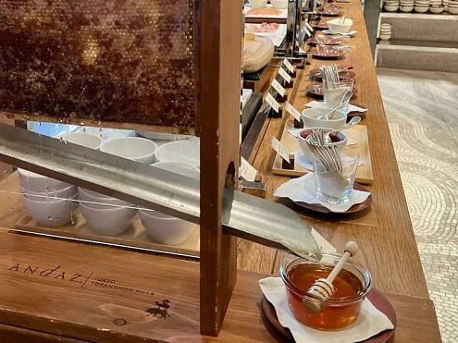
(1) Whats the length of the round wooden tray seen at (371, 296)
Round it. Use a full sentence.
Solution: A ruler laid along the round wooden tray seen at (371, 296) would read about 16 centimetres.
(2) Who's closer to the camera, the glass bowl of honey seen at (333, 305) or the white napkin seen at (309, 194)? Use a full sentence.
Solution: Looking at the glass bowl of honey seen at (333, 305) and the white napkin seen at (309, 194), the camera sits closer to the glass bowl of honey.
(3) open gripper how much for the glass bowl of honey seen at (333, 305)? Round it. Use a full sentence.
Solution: A grasp on the glass bowl of honey seen at (333, 305) requires a jaw opening of about 10 centimetres.
